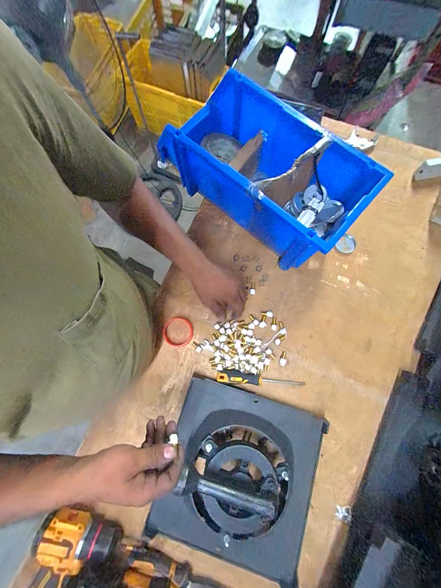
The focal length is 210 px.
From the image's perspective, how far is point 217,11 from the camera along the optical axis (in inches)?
47.74

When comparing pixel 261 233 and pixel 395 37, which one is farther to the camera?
pixel 395 37

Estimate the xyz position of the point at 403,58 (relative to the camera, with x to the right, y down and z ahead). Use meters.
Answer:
(1.101, -1.421, 1.252)

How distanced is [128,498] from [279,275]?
476 millimetres

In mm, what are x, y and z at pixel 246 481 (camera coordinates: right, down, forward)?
(46, 336, 374)

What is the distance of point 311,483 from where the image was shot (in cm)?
43.1

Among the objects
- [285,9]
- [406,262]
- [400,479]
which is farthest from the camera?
[285,9]

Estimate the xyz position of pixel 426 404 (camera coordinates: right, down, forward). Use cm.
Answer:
(42.2, 22.7, 42.6)

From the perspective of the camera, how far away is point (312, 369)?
47.8 centimetres

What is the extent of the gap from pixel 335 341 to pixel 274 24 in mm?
2317

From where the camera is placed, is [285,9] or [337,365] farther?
[285,9]

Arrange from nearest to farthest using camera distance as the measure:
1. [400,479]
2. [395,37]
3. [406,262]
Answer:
[400,479]
[406,262]
[395,37]

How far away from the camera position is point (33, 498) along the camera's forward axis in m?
0.239

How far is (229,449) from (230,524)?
0.113 meters

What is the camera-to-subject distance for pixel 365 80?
1.480 metres

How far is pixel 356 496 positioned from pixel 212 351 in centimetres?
40.8

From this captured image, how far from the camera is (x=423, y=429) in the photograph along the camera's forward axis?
41.5 cm

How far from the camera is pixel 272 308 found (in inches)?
19.81

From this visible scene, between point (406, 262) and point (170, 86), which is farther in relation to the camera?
point (170, 86)

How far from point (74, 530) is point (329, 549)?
48.3 centimetres

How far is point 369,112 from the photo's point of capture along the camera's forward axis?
1197mm

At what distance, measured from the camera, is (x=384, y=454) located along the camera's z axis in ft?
1.429

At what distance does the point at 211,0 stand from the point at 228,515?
2211mm
